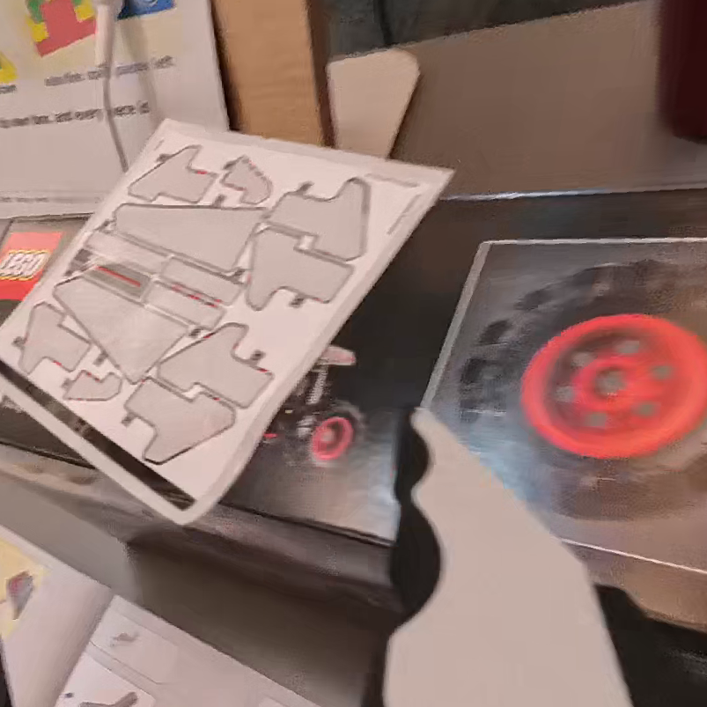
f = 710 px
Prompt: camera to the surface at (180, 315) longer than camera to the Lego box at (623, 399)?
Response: yes

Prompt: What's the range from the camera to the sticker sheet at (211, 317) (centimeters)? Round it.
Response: 20

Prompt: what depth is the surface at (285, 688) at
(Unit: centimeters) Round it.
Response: 27

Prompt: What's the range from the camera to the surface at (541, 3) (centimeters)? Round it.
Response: 154

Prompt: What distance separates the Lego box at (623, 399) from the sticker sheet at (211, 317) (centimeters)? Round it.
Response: 10

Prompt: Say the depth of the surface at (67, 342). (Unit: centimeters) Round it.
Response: 21

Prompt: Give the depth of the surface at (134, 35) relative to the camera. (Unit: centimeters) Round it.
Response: 25

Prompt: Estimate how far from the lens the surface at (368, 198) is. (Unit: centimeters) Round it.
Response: 20

